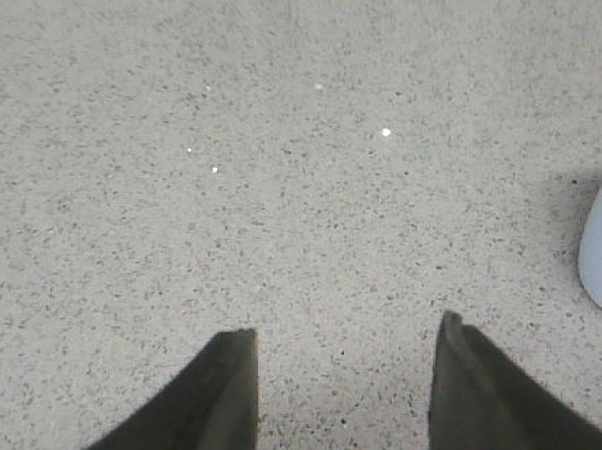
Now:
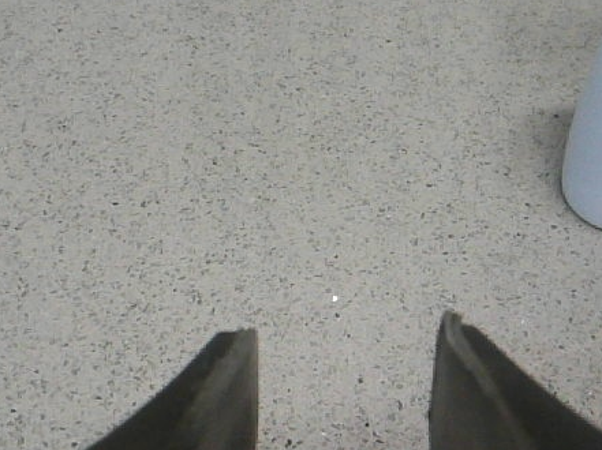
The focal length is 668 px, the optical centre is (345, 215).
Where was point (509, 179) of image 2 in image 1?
[523, 258]
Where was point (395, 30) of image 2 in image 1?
[405, 80]
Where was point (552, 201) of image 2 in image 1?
[567, 284]
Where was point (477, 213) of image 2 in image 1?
[488, 299]
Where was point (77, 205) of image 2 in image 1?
[77, 298]
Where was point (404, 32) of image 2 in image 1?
[415, 82]
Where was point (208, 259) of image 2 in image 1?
hidden
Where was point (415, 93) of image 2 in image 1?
[426, 156]
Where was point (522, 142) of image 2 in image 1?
[537, 213]
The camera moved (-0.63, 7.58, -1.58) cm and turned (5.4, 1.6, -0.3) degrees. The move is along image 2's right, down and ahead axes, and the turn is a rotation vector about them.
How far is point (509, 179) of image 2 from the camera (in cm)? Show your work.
Match in image 1: (523, 258)
Lens distortion: small
With the camera's turn undone = (523, 258) rotated by (-5.4, -1.6, 0.3) degrees = (505, 322)
Shift in y = 322 - 179 = 143 px
Pixels from centre = 322 - 215 = 107 px
Depth = (focal length * move down - pixels from centre * move ahead) / shift = (668 * 7.58 - 107 * (-1.58)) / 143 = (5063.44 - (-169.06)) / 143 = 5232.5 / 143 = 36.6 cm
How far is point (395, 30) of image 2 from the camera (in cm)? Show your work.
Match in image 1: (405, 80)
Lens distortion: small
With the camera's turn undone = (405, 80) rotated by (-5.4, -1.6, 0.3) degrees = (386, 145)
Shift in y = 145 - 30 = 115 px
Pixels from centre = 145 - 215 = -70 px
Depth = (focal length * move down - pixels from centre * move ahead) / shift = (668 * 7.58 - (-70) * (-1.58)) / 115 = (5063.44 - 110.6) / 115 = 4952.84 / 115 = 43.1 cm
